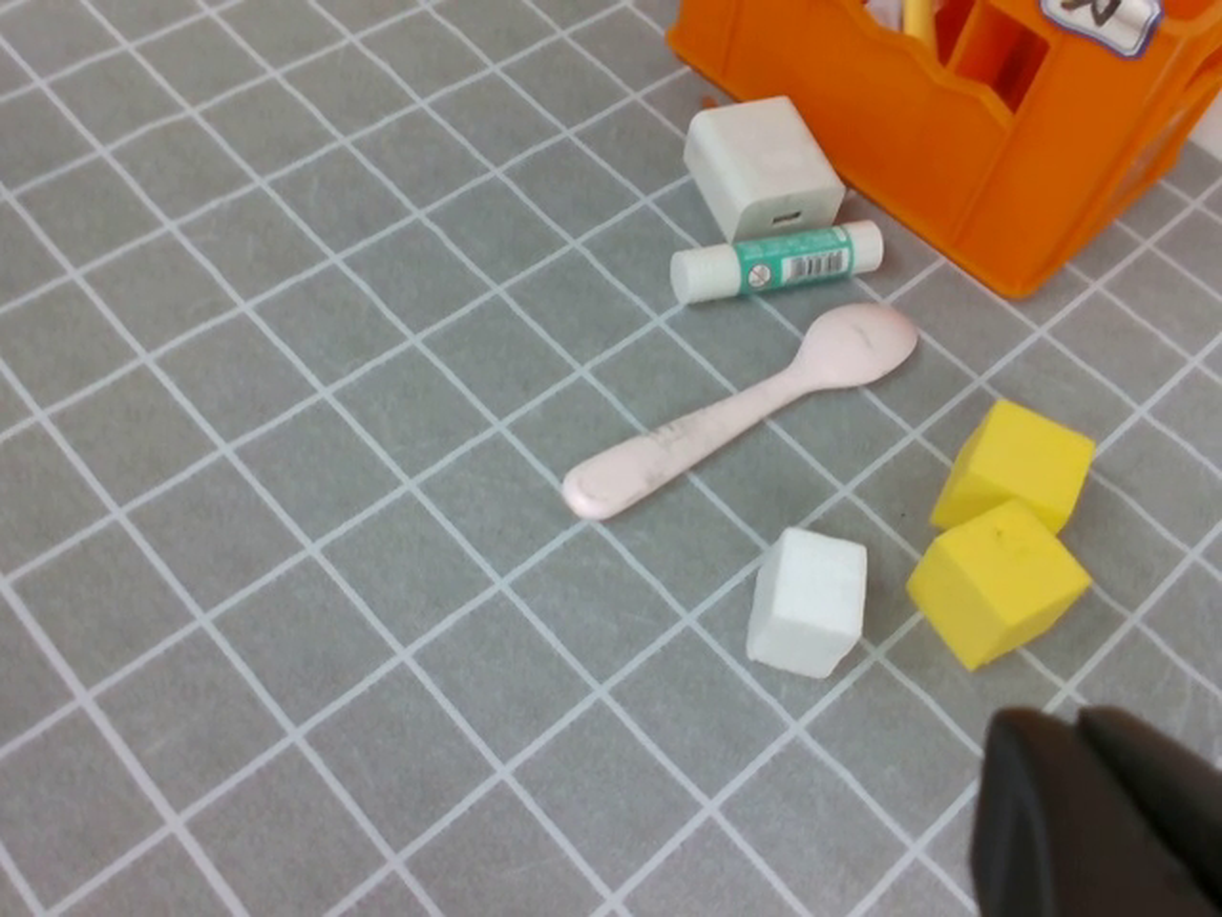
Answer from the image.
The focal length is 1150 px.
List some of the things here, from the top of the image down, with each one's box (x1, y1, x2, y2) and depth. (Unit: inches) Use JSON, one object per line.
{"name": "orange plastic basket", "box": [668, 0, 1222, 298], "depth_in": 17.1}
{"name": "white power adapter", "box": [684, 97, 846, 243], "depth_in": 18.0}
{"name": "green glue stick", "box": [670, 222, 884, 304], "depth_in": 18.0}
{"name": "pink spoon", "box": [563, 304, 918, 520], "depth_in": 17.3}
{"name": "yellow cube", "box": [930, 401, 1094, 533], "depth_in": 15.4}
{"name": "yellow cube", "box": [907, 501, 1090, 671], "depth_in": 14.3}
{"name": "white block", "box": [747, 527, 867, 678], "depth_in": 13.7}

